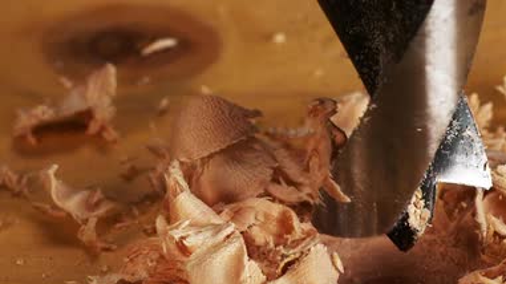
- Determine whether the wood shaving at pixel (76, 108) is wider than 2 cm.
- no
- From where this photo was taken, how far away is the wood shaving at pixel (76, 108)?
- Depth: 12.3 in.
